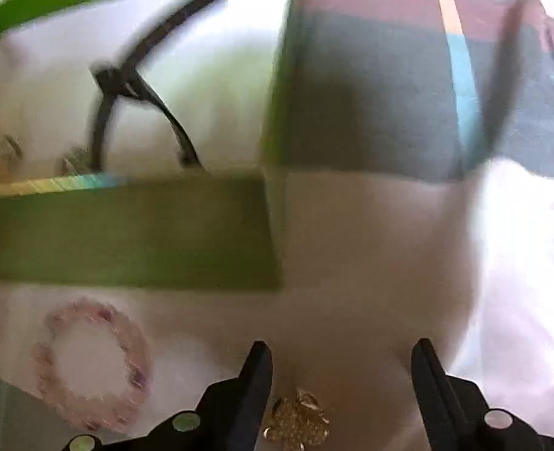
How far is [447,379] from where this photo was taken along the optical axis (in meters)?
0.09

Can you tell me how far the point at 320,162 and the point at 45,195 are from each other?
12.2 cm

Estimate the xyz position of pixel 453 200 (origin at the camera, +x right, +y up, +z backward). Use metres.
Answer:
(0.076, 0.012, -0.151)

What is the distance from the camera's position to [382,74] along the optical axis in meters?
0.21

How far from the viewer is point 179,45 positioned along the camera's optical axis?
0.24 metres

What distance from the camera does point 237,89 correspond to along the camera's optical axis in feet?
0.68

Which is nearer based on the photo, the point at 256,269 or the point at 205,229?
the point at 205,229

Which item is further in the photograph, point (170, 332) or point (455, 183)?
point (455, 183)

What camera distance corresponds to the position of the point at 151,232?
10.6 centimetres

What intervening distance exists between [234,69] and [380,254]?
146 millimetres

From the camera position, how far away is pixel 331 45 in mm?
227

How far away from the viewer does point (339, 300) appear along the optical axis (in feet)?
0.46

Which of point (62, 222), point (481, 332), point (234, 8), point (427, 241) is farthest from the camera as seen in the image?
point (234, 8)

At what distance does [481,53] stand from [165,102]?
0.22 metres

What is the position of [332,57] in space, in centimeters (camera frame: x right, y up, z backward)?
(3.1, 10.7, -21.9)

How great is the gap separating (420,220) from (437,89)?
9.9 cm

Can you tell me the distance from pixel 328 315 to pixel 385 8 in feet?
0.82

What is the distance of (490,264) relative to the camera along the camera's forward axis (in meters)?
0.13

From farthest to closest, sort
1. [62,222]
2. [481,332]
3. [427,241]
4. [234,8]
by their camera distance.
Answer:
[234,8] → [427,241] → [481,332] → [62,222]

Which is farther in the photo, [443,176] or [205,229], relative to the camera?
[443,176]

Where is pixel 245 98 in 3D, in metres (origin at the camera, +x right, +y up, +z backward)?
(-0.019, 0.071, -0.201)

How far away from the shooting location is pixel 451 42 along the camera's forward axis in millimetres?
230

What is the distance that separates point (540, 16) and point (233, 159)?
30.2cm
